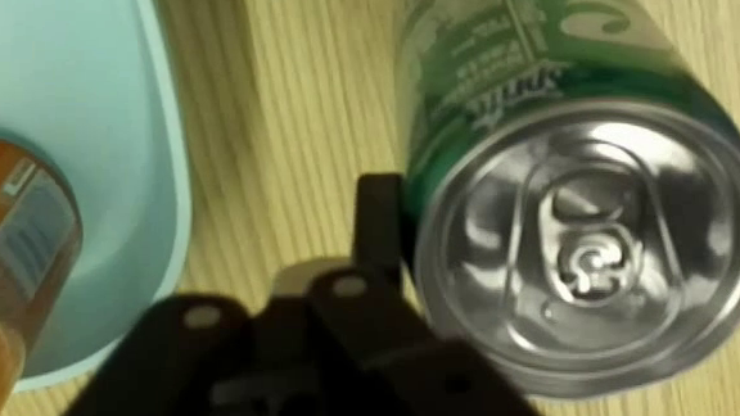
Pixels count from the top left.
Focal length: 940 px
pixel (284, 73) → the green soda can seen at (538, 43) length:
4.6 in.
the green soda can seen at (538, 43) depth from viewpoint:
6.0 in.
camera-to-pixel (23, 355) distance:
9.0 in.
camera range to pixel (559, 226):
5.7 in.
distance camera to pixel (284, 73):
10.1 in.
